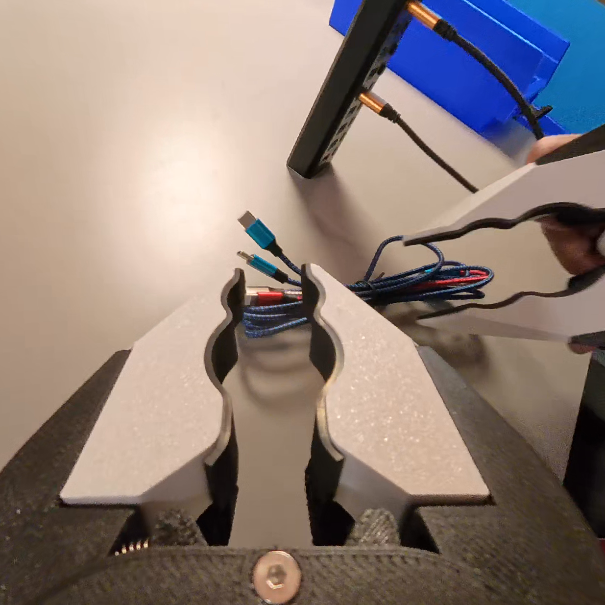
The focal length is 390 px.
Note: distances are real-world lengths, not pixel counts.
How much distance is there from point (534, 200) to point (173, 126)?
24.1cm

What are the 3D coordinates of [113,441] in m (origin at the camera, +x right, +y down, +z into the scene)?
(-0.035, 0.026, 0.070)

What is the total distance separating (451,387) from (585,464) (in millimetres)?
276

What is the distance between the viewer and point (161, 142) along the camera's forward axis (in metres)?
0.273

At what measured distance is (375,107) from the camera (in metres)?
0.273

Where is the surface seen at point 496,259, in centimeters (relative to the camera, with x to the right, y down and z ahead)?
(16.9, -3.7, 36.1)

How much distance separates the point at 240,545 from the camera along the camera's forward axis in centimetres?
14.8

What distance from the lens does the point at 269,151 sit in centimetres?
32.2

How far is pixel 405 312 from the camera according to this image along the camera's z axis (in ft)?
0.882

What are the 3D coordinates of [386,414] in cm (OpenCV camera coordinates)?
(1.6, 2.2, 7.8)

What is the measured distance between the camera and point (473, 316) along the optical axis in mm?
192

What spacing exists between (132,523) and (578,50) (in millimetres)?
1009

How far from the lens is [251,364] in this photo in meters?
0.197

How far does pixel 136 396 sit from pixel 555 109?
0.987m

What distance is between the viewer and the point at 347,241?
0.290 metres

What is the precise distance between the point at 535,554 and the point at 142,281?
189 mm

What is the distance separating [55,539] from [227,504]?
10.9cm

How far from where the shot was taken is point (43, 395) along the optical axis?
15.0cm
